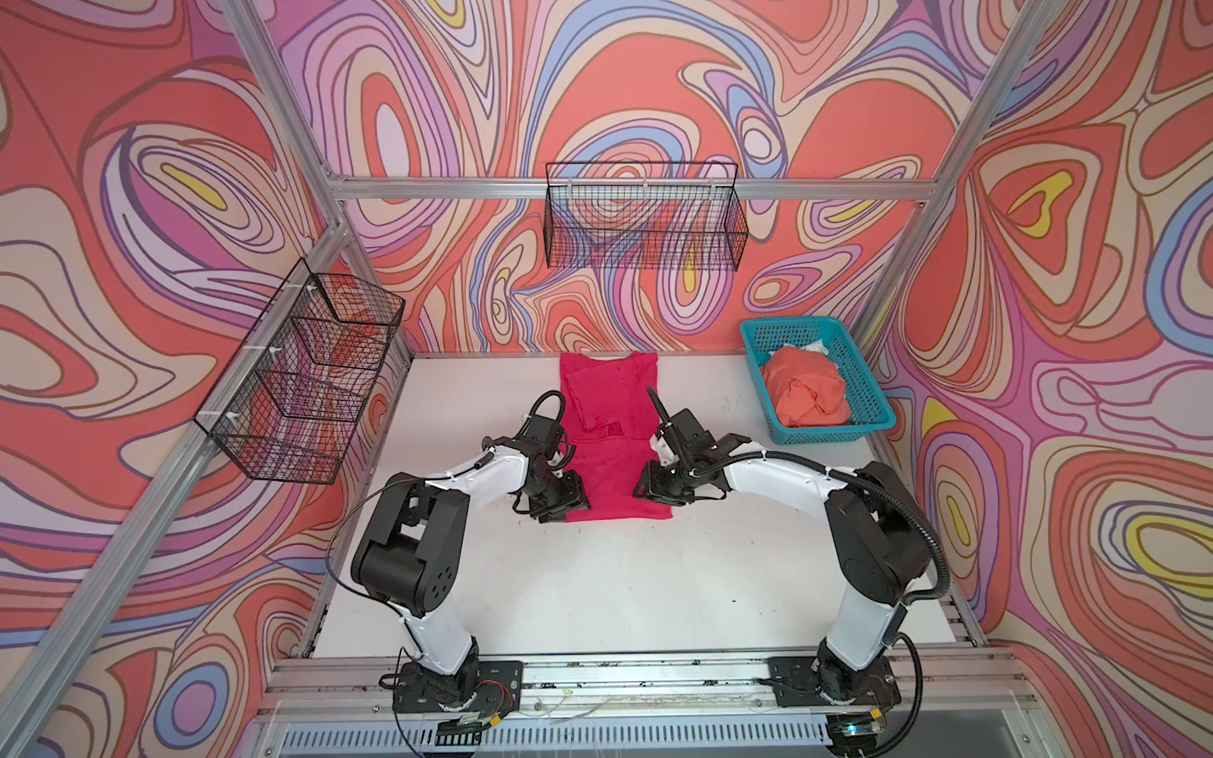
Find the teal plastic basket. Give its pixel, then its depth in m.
(759, 339), 1.206 m
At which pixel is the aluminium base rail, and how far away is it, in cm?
(711, 706), 73.2 cm
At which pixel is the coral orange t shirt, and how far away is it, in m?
(807, 390), 1.071 m
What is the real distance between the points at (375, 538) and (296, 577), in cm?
49.5
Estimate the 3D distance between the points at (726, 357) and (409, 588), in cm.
98.1
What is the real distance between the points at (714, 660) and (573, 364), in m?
0.73
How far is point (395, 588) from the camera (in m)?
0.47
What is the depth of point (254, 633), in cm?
72.4
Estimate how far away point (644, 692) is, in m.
0.75
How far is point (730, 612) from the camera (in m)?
0.83
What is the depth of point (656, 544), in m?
0.91
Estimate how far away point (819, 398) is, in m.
1.06
